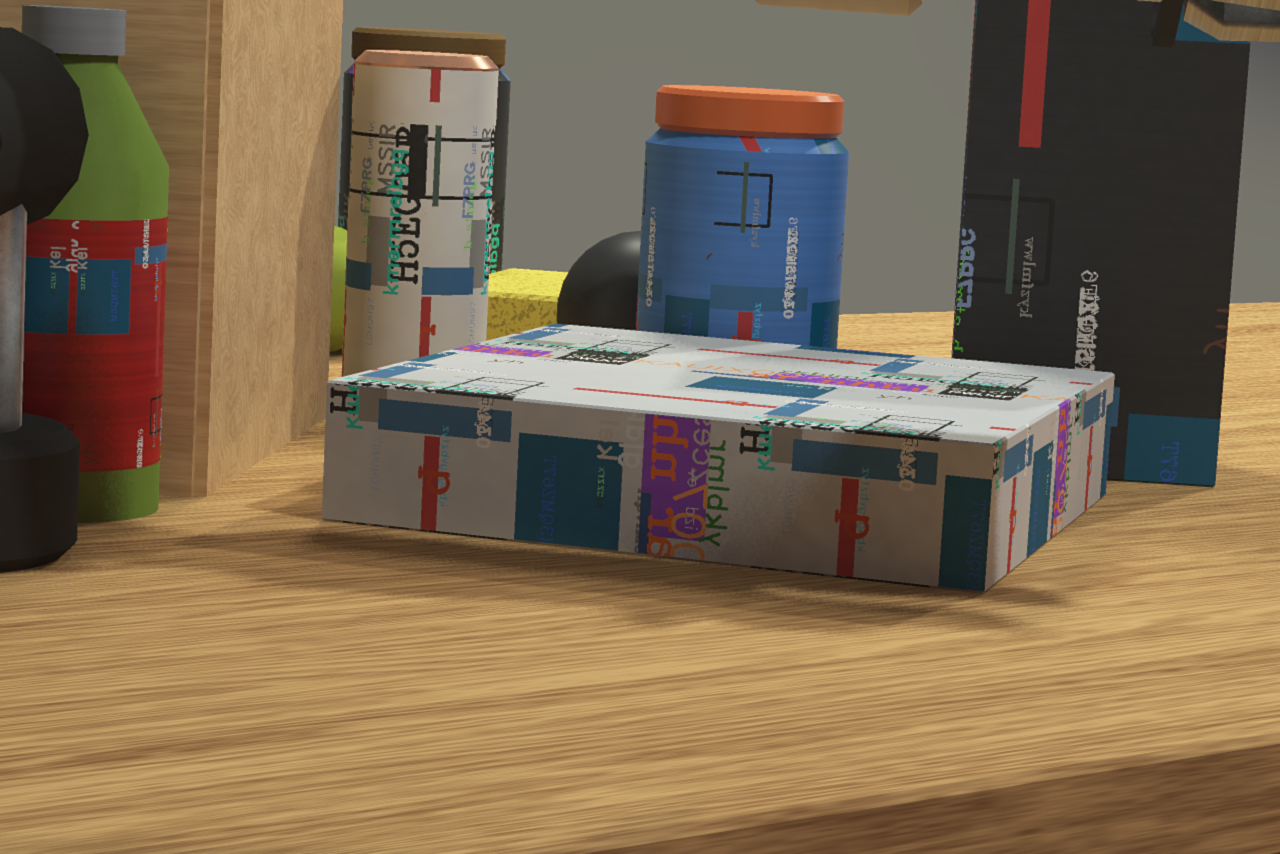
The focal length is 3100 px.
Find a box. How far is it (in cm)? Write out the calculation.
Pixel: (1105, 216)
Edge pixels: (960, 229), (1233, 247)
Span in the image = √((1233 − 960)² + (247 − 229)²) = 274 px
Actual span ≈ 9.4 cm
Distance = focal length × actual span ÷ span in the image = 3100 × 9.4 ÷ 274 = 106.4 cm
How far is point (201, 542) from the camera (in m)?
0.88
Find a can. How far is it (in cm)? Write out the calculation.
Pixel: (418, 206)
Edge pixels: (348, 212), (491, 218)
Span in the image = √((491 − 348)² + (218 − 212)²) = 143 px
Actual span ≈ 5.2 cm
Distance = focal length × actual span ÷ span in the image = 3100 × 5.2 ÷ 143 = 112.7 cm
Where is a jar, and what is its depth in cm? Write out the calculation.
Pixel: (743, 215)
Edge pixels: (735, 339), (751, 88)
Span in the image = √((751 − 735)² + (339 − 88)²) = 252 px
Actual span ≈ 8.8 cm
Distance = focal length × actual span ÷ span in the image = 3100 × 8.8 ÷ 252 = 108.3 cm
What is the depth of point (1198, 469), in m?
1.08
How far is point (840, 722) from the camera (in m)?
0.70
